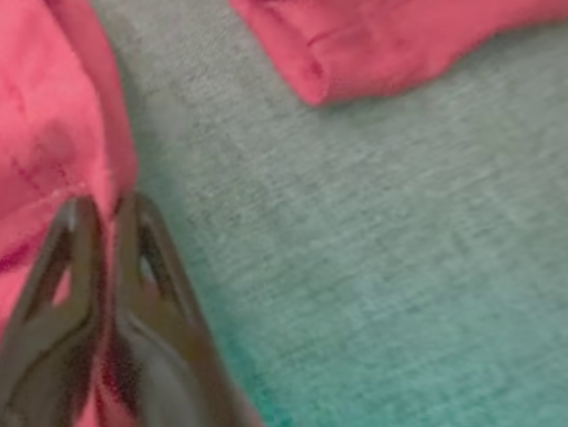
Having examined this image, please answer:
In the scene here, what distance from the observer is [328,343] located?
11.6cm

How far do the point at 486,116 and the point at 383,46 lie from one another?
0.02 metres

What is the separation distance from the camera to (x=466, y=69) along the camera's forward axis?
0.13 meters

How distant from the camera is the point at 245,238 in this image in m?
0.12

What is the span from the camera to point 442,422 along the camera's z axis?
4.38 inches

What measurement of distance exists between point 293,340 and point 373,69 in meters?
0.05

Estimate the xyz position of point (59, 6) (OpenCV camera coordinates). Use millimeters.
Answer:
(-45, -43, 132)

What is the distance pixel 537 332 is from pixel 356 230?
0.03m

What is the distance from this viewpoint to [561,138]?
0.13 meters

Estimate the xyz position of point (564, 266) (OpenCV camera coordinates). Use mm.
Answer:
(41, 8, 118)

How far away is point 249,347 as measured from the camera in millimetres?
117

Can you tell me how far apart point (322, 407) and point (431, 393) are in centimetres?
1.6

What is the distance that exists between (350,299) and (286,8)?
0.174ft

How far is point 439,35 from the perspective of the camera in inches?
5.09

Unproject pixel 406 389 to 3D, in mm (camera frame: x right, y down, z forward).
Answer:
(18, 26, 113)

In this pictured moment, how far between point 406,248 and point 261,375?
3.1 centimetres

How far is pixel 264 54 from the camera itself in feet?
0.46

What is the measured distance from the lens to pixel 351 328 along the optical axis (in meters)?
0.12
